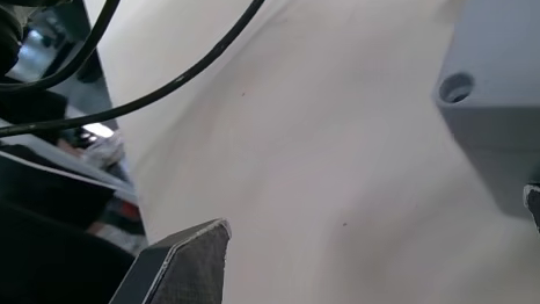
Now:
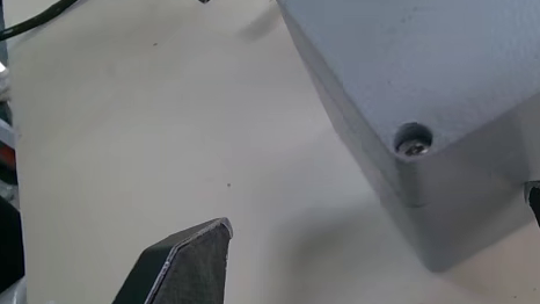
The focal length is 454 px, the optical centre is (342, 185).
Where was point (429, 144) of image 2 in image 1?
moved
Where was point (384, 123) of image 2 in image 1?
moved
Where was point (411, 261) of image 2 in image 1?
out of view
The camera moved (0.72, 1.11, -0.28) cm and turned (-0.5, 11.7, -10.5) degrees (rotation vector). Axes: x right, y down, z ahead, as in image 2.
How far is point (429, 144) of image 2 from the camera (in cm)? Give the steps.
Same point in image 1: it moved, so can't triangulate
Depth by eye ≈ 7.8 cm
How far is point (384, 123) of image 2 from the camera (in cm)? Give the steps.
Same point in image 1: it moved, so can't triangulate
Depth by eye ≈ 8.0 cm
